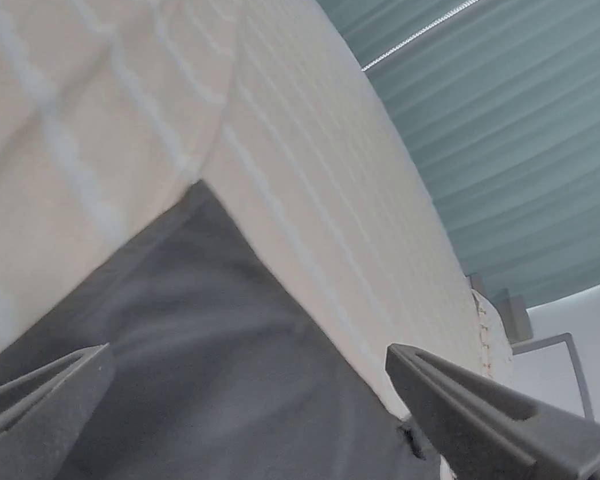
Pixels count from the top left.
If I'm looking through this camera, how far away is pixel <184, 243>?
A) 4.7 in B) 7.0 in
B)
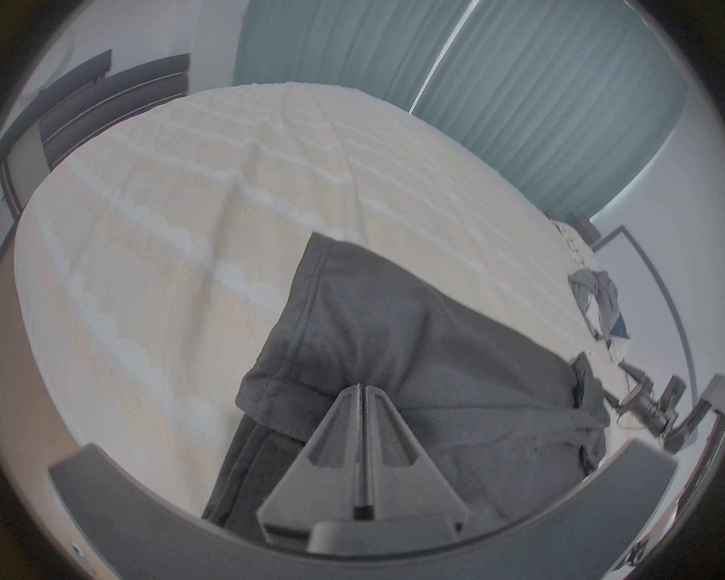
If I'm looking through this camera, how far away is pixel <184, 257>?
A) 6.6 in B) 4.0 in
B)
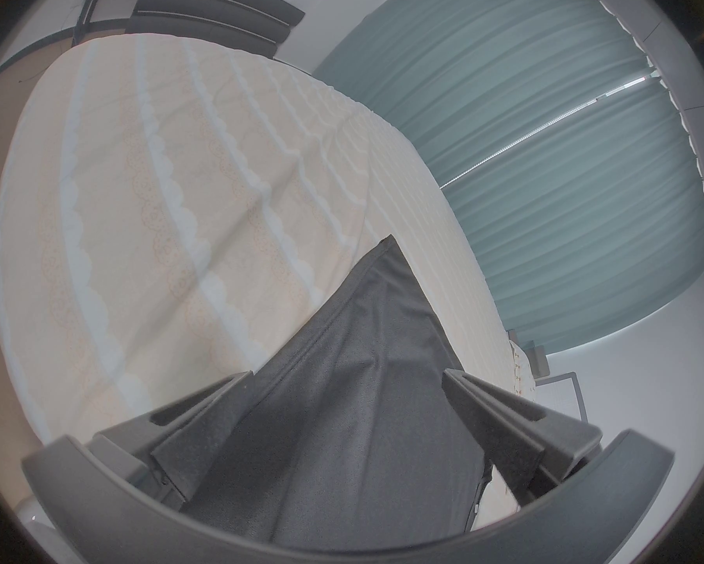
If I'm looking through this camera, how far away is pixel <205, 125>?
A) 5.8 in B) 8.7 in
A)
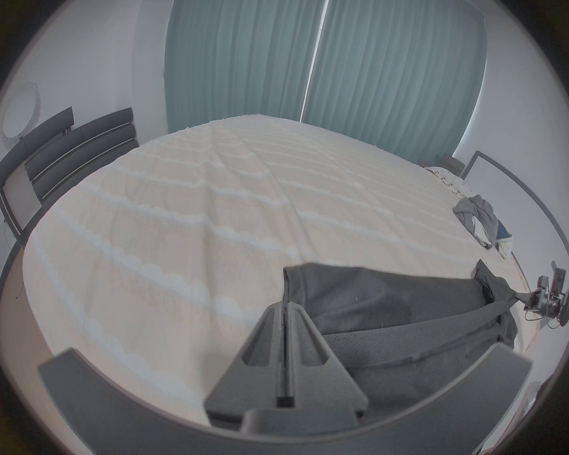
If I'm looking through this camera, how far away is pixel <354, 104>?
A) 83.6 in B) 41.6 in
B)
